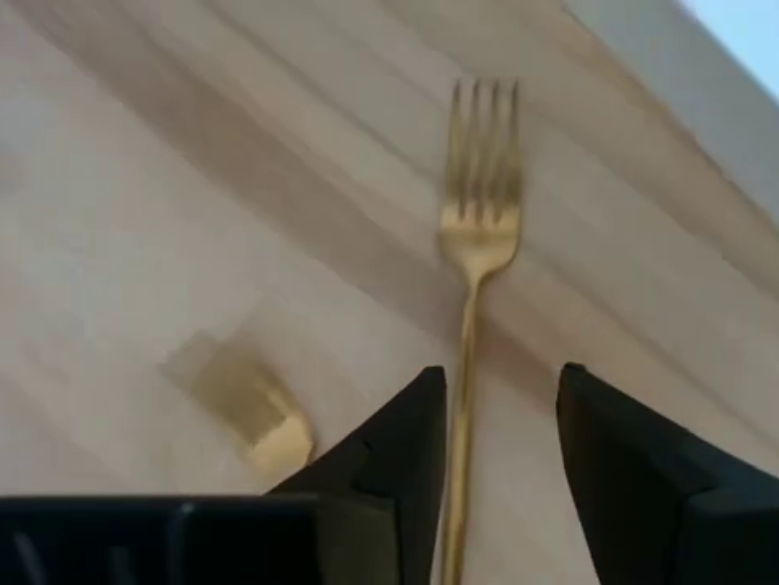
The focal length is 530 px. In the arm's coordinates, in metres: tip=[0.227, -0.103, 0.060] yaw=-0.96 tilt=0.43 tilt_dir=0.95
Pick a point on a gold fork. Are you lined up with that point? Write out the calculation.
Gold fork: pixel (484, 160)
Spot straight below the gripper: (519, 359)
Gap right in the picture ≈ -0.013 m
Gap up in the picture ≈ 0.067 m
Picture right, in the arm's axes = (cos(yaw), sin(yaw)) = (cos(-0.96), sin(-0.96)) = (0.574, -0.819)
Picture up, in the arm's axes = (-sin(yaw), cos(yaw)) = (0.819, 0.574)
Move = gap right × picture right + gap up × picture up = -0.013 × (0.574, -0.819) + 0.067 × (0.819, 0.574) = (0.047, 0.049) m
New position = tip + move = (0.227, -0.103) + (0.047, 0.049) = (0.274, -0.054) m
Length of the move = √(0.047² + 0.049²) = 0.068 m
Lined up (within 0.02 m)? 0.068 ≥ 0.02, so no
